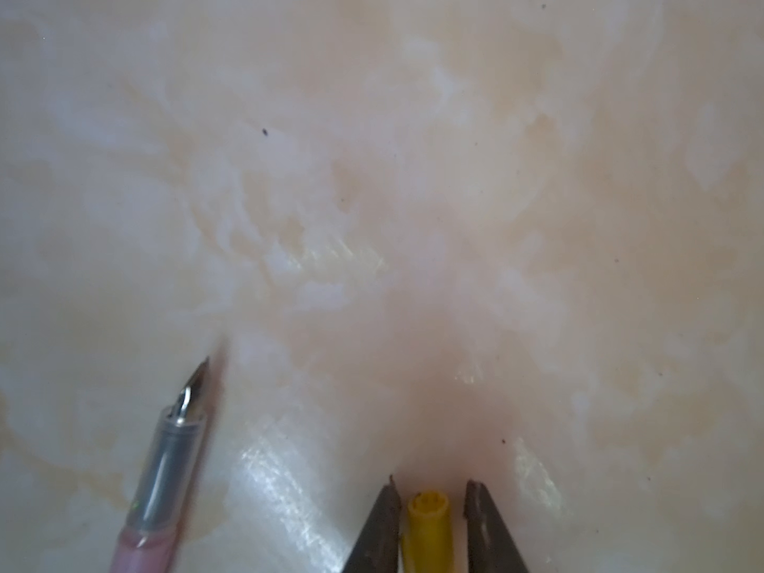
the stubby yellow plastic cap located at (428, 546) vert. offset from the gripper's centerline, wrist cam: 0.7 cm down
lateral move to align with the lilac-pink pen located at (152, 520): 6.8 cm left
